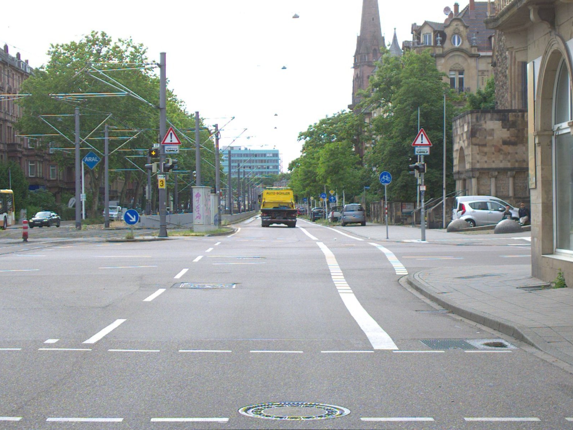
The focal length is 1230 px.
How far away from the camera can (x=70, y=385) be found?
10.0m

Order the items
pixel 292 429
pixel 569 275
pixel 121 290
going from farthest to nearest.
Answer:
pixel 121 290, pixel 569 275, pixel 292 429

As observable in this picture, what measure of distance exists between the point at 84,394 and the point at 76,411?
2.51ft

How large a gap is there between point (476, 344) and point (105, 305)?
6.58 m

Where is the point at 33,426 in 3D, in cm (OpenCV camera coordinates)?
(-167, 139, 811)

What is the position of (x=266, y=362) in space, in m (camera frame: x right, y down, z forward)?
(-0.19, 1.37, 11.46)

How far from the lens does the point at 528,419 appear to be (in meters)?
8.43

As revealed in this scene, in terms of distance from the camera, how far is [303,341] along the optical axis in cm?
1342

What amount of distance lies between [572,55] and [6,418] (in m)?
14.0

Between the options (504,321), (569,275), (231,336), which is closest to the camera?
(231,336)

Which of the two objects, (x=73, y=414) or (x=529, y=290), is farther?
(x=529, y=290)

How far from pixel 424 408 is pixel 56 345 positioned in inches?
200

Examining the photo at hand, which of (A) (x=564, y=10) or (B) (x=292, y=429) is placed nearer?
(B) (x=292, y=429)

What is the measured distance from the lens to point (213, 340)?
1335 centimetres

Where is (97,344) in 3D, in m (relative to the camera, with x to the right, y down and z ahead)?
(-1.97, 1.34, 12.83)

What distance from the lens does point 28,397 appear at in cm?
920

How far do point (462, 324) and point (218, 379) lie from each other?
6109mm

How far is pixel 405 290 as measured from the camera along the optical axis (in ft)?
73.0

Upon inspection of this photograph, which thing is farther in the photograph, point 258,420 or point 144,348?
point 144,348

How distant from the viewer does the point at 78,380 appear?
33.1ft

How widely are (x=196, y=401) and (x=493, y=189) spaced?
6452cm

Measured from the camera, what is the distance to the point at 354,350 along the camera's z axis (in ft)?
40.9

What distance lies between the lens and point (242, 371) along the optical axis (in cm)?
1085
